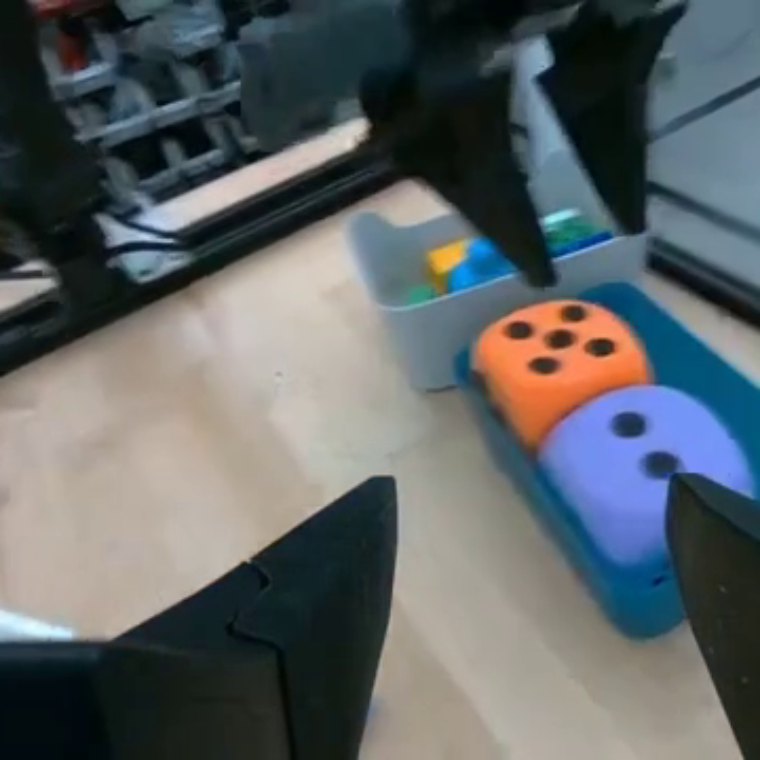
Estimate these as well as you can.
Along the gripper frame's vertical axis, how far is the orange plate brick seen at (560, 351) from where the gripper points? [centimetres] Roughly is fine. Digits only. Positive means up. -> -6
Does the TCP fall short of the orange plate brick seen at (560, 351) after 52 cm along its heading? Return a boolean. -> false
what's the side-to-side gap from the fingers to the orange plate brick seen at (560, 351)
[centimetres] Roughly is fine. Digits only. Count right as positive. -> +4
